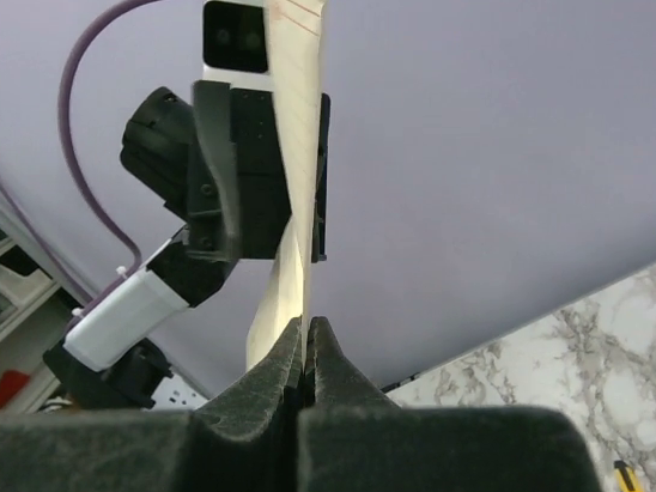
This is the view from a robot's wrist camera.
Compute the depth of the point at [19, 256] in camera coordinates. Roughly is fine.
255 centimeters
Compute the depth of the point at [528, 284] in camera coordinates. Roughly is fine.
77 centimeters
Compute the depth of the point at [220, 70] in camera coordinates. Roughly is fine.
28 centimeters
